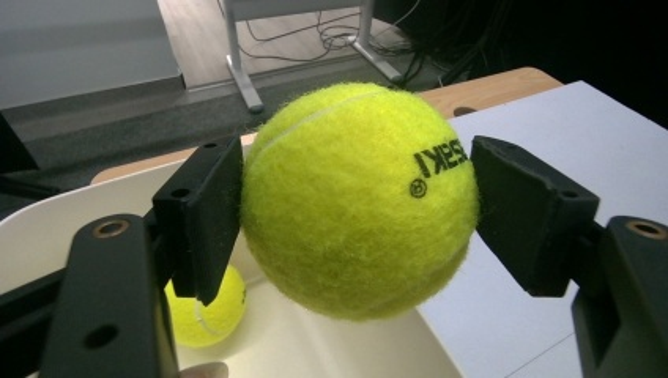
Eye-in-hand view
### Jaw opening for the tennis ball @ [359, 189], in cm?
6.8

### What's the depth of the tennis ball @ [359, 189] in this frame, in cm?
8.3

